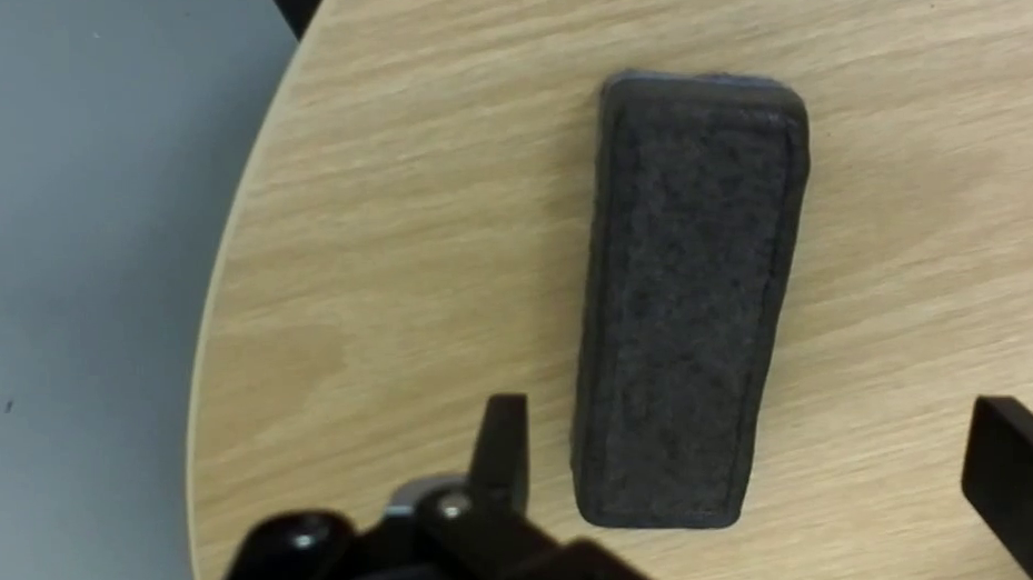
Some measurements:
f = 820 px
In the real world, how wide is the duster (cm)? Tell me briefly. Width-wise, the duster comes in at 5.2 cm.
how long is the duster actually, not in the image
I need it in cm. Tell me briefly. Physically, the duster is about 13.1 cm in length.
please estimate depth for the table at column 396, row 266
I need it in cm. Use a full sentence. Relative to the camera, the table sits at a depth of 22.8 cm.
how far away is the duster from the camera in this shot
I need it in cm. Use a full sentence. The duster has a depth from the camera of 21.4 cm.
